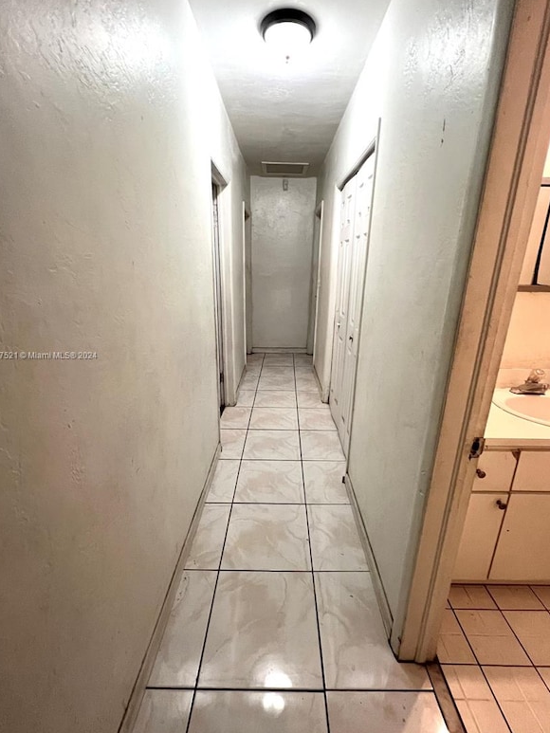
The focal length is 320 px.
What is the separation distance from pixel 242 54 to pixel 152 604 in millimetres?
2603

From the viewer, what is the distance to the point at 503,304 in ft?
2.69

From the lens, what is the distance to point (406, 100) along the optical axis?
3.84ft

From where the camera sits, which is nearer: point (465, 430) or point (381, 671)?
point (465, 430)

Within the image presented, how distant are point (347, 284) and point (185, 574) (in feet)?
6.91

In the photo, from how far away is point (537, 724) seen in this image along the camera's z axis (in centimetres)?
107

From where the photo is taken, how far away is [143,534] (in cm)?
110

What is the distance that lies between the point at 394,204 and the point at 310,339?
3542 mm

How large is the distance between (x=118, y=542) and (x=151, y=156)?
1198 mm

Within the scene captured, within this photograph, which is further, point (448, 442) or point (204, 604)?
point (204, 604)

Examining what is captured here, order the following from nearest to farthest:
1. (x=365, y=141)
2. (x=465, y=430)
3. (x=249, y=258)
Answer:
(x=465, y=430) → (x=365, y=141) → (x=249, y=258)

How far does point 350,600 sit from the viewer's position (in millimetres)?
1438

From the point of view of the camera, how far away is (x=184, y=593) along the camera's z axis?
4.79 ft

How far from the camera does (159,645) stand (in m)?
1.26

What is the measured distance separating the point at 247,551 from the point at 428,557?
0.92 metres

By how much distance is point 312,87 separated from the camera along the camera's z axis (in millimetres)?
1979

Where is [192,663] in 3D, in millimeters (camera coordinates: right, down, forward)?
(-301, 1076, 1211)

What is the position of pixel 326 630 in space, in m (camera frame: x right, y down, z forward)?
(0.21, 1.05, 1.33)

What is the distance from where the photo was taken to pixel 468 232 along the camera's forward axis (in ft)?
2.55

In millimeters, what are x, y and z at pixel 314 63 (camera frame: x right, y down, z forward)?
(219, -1683, 1715)

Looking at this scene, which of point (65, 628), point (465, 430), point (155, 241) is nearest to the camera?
point (65, 628)

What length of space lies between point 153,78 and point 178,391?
1.12m

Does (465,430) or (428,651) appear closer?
(465,430)
